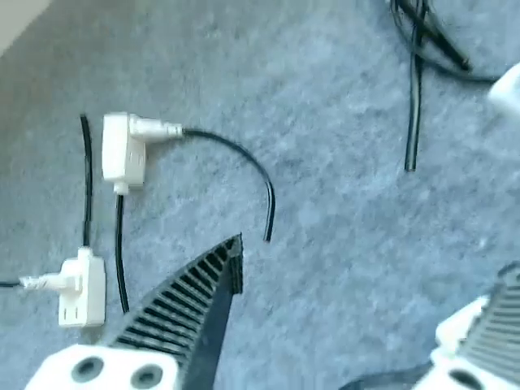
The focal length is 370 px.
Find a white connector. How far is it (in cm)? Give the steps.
Pixel: (127, 132)
Edge pixels: (139, 186), (143, 118)
Size in the image = sqrt((143 - 139)**2 + (186 - 118)**2) = 68 px
True size ~ 5.2 cm
Depth = focal length * true size / size in the image = 370 * 5.2 / 68 = 28.3 cm
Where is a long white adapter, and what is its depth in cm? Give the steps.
Pixel: (80, 283)
Edge pixels: (61, 270), (89, 326)
Size in the image = sqrt((89 - 61)**2 + (326 - 270)**2) = 63 px
True size ~ 4.9 cm
Depth = focal length * true size / size in the image = 370 * 4.9 / 63 = 28.8 cm
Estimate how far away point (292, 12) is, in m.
0.25
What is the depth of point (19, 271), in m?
0.34
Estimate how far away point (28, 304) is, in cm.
32.2
